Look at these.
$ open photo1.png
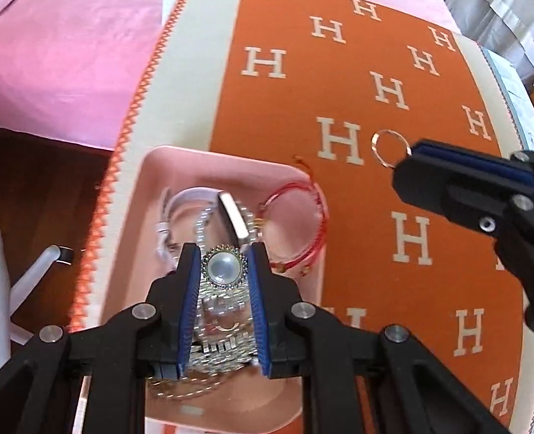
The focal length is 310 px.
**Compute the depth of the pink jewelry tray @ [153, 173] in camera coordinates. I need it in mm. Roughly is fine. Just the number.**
213

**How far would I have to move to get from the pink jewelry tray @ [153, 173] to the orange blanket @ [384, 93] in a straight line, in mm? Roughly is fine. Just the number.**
272

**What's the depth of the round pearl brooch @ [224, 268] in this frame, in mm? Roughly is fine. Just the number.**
132

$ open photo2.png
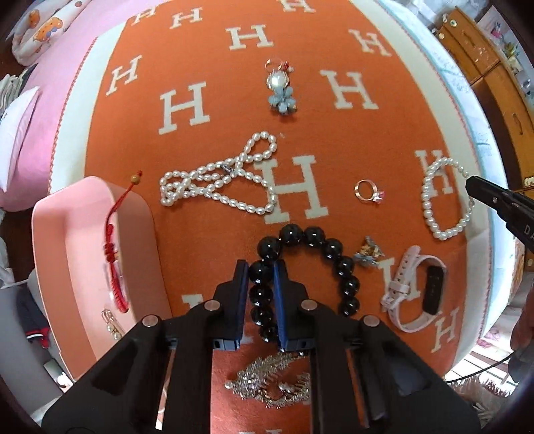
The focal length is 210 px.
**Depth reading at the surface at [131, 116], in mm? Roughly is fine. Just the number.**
154

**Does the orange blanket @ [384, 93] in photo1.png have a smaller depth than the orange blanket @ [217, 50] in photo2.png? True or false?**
False

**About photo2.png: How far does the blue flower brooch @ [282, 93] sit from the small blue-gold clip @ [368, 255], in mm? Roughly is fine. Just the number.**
137

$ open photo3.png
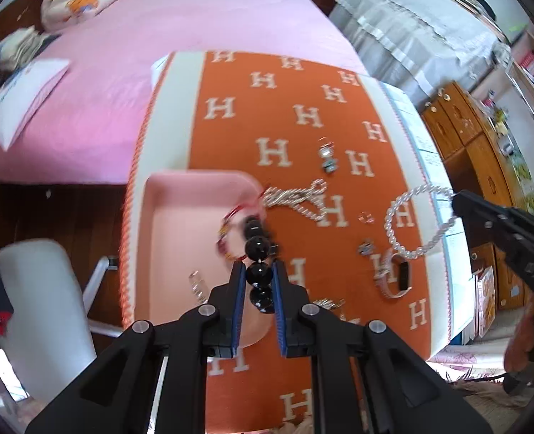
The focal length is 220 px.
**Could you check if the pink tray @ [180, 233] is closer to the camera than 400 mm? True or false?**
True

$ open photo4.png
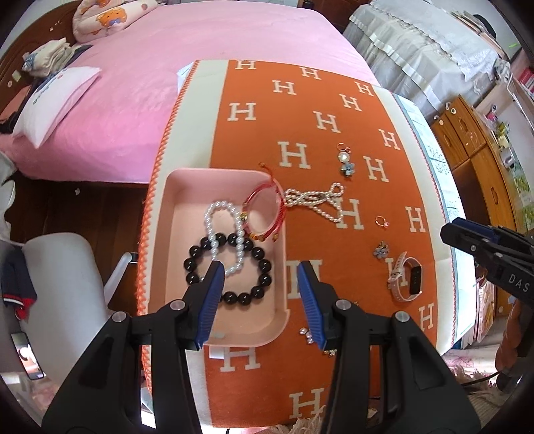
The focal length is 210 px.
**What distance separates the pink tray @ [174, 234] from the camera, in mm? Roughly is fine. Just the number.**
230

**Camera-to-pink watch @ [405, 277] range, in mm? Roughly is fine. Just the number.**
249

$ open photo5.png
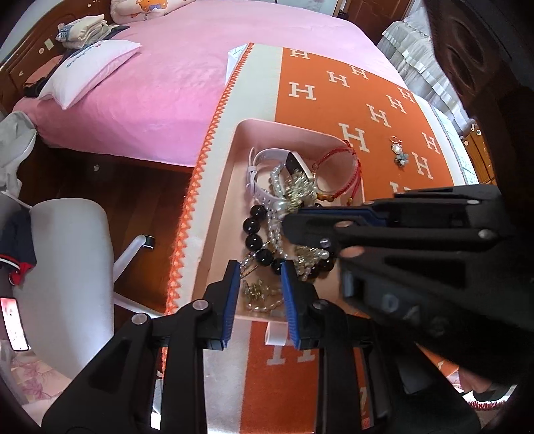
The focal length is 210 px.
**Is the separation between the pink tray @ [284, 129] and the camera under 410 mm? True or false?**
True

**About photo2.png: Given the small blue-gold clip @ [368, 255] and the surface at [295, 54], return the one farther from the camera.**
surface at [295, 54]

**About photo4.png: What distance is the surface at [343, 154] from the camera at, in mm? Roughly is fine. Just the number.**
307

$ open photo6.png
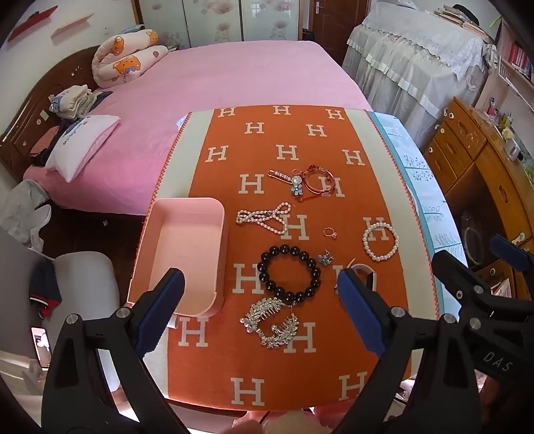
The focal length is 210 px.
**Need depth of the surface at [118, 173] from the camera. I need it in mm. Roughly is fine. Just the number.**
642

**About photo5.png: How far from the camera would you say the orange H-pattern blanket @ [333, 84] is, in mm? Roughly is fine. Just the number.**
330

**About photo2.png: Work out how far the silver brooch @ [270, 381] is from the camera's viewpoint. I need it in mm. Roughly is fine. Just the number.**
117

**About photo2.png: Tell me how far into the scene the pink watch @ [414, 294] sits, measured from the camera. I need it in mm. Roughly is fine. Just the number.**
135

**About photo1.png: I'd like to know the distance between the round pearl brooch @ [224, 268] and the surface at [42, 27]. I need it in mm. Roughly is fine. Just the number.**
673

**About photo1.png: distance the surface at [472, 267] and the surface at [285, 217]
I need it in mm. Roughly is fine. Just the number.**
215

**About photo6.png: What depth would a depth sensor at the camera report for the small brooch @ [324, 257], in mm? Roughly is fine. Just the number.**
293

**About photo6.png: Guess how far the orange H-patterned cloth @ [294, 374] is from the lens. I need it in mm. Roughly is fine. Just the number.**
215

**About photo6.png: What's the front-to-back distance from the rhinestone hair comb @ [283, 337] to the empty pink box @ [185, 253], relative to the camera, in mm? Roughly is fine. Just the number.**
70

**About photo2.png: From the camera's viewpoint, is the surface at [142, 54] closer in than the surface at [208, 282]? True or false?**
False

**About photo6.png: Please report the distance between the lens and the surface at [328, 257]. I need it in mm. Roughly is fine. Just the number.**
294

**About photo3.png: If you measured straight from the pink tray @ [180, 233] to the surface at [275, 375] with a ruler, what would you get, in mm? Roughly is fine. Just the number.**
209

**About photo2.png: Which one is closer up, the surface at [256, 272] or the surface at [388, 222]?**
surface at [256, 272]

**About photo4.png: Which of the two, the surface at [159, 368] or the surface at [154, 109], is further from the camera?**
surface at [154, 109]

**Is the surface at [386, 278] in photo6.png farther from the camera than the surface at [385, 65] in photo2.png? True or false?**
True

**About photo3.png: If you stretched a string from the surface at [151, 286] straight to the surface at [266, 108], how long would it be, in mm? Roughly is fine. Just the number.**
318

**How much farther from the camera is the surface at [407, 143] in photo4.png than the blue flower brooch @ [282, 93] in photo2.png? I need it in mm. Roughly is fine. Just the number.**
225

